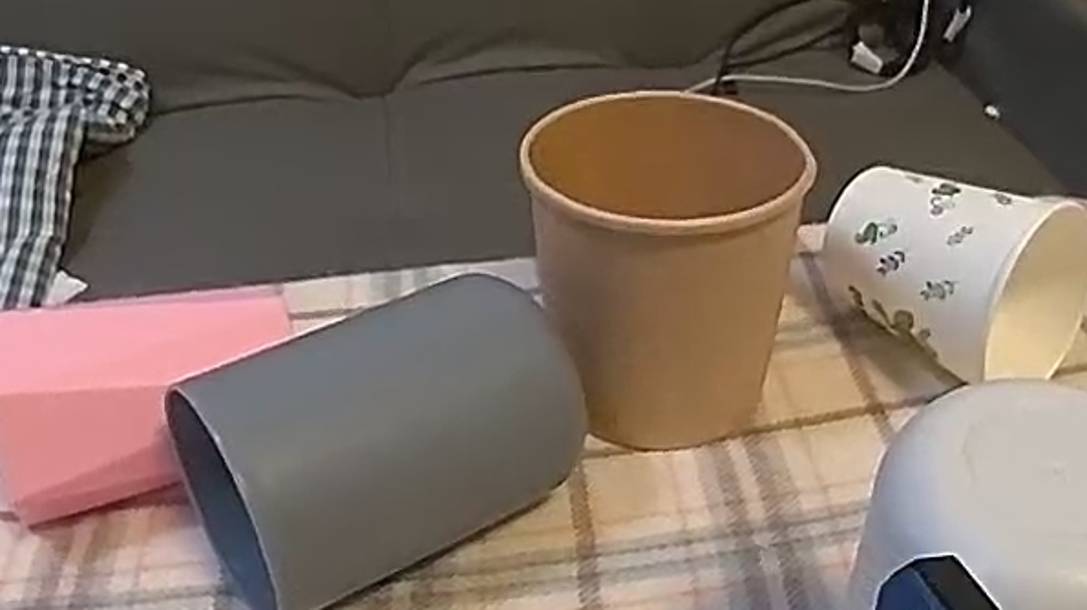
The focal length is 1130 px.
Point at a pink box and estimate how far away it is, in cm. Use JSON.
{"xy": [79, 377], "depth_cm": 31.5}
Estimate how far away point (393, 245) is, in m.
0.866
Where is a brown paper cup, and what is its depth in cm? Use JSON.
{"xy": [689, 293], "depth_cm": 31.5}
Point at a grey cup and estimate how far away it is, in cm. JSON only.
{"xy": [384, 433], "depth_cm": 28.2}
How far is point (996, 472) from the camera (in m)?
0.187
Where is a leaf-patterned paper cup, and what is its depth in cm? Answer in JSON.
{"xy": [963, 269], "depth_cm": 32.9}
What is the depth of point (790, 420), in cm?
35.6
